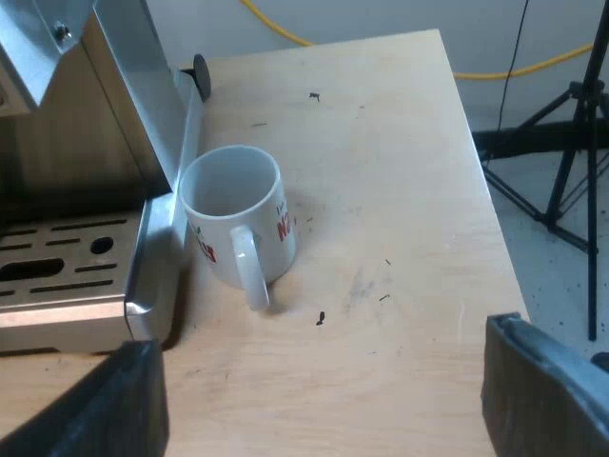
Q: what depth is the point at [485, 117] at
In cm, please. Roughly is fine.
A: 147
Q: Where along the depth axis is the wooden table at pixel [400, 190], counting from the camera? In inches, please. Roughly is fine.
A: 22
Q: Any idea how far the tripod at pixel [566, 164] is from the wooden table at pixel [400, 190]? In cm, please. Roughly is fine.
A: 86
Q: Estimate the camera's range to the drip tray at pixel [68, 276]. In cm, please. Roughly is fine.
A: 46
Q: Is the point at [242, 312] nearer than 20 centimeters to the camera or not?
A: no
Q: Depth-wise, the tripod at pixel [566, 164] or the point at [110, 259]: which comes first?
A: point at [110, 259]
